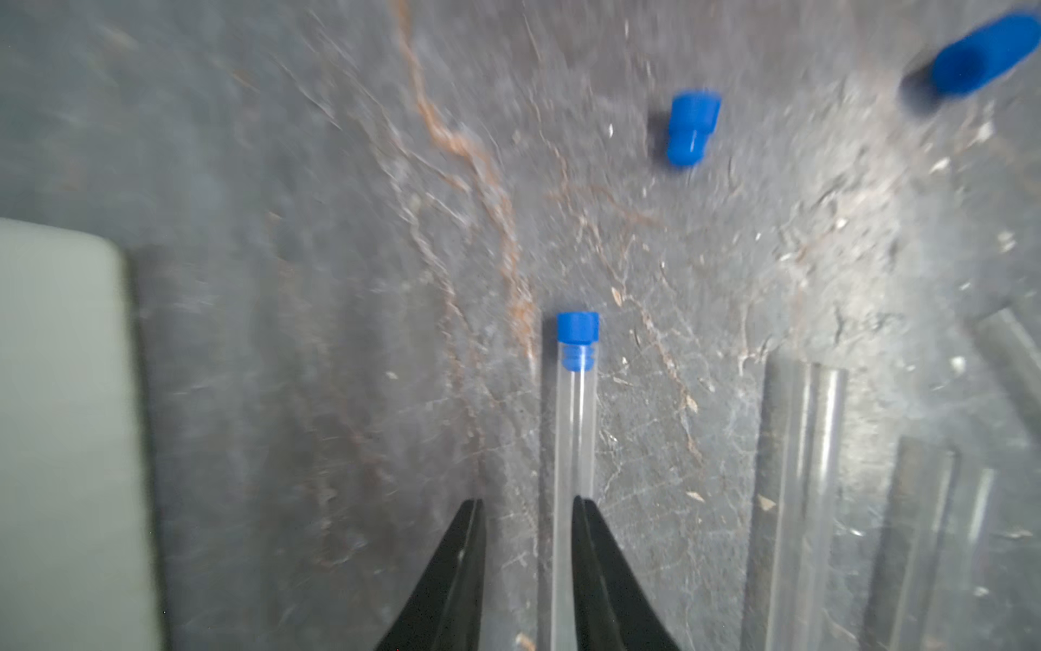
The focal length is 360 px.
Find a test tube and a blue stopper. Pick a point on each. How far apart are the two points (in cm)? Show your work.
Test tube: at (576, 324), depth ≈ 13.7 cm
Blue stopper: at (695, 104), depth ≈ 12.5 cm
Offset across the image ≈ 8.1 cm
Depth offset = 13.7 - 12.5 = 1.2 cm
Straight-line distance = √(offset across the image² + depth offset²) = √(8.1² + 1.2²) = 8.2 cm
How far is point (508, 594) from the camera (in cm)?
15.3
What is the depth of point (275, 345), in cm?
17.5
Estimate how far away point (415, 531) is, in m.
0.161
